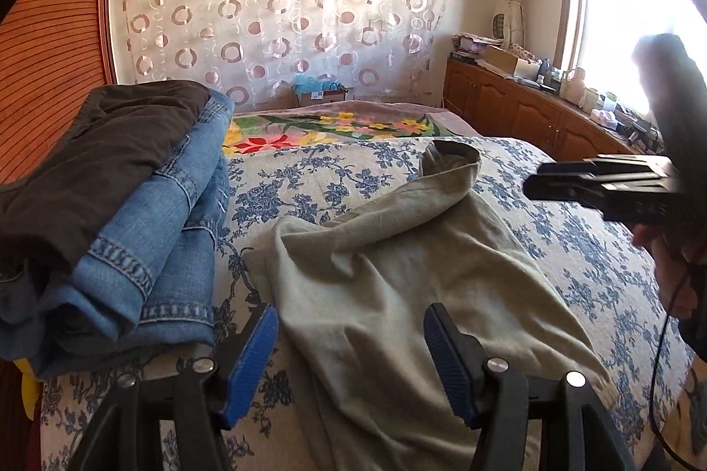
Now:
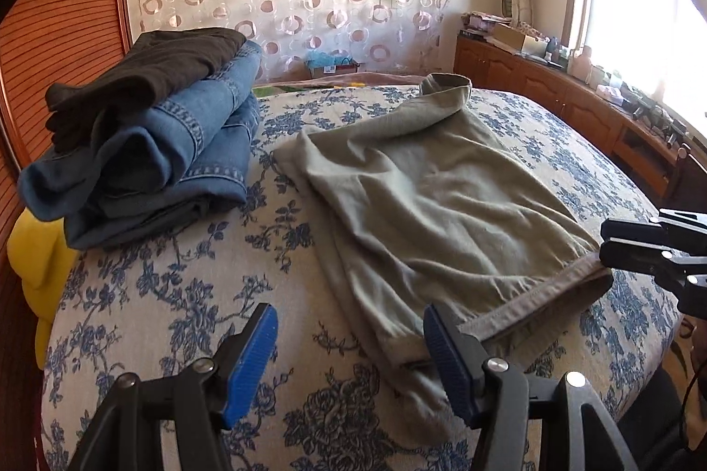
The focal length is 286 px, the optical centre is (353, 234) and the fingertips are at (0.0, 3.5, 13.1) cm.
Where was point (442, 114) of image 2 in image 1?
[446, 203]
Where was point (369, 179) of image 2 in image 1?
[357, 332]
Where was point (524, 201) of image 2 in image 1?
[536, 326]
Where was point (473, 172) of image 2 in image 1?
[481, 293]
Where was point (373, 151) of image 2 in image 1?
[363, 259]
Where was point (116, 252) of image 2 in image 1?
[85, 372]
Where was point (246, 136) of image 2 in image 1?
[209, 243]
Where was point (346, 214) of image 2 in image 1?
[330, 384]
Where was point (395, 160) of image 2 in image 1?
[388, 274]
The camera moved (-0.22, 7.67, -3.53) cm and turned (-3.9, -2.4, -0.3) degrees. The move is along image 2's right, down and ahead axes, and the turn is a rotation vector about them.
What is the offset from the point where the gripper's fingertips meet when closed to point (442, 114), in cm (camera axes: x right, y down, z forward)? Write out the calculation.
Match in image 1: (446, 203)
Lens distortion: too large to triangulate
Depth: about 24.7 cm
Right of the camera: about 8.6 cm
Down from the camera: about -11.5 cm
Offset = (right, down, depth) - fingertips = (8.6, -11.5, 24.7) - (0.0, 3.5, 13.1) = (8.6, -15.0, 11.6) cm
Is that point where the fingertips would close? no
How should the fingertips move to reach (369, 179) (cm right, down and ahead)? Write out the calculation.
Match in image 1: (357, 332)
Lens distortion: small
Without the rotation = (357, 332) rotated by (3.9, 2.4, 0.3) degrees = (368, 311)
Shift in y = 311 - 179 = 132 px
Pixels from centre = 311 - 234 = 77 px
Depth = (focal length * move down - pixels from centre * move ahead) / shift = (286 * 7.67 - 77 * (-3.53)) / 132 = (2193.62 - (-271.81)) / 132 = 2465.43 / 132 = 18.7 cm
Right of the camera = (x - centre x) * depth / focal length = (369 - 353) * 18.7 / 286 = 1.0 cm
Down from the camera = (y - centre y) * depth / focal length = (179 - 234) * 18.7 / 286 = -3.6 cm
Offset = (right, down, depth) - fingertips = (1.0, -3.6, 18.7) - (0.0, 3.5, 13.1) = (1.0, -7.1, 5.6) cm
Is that point where the fingertips would close? no
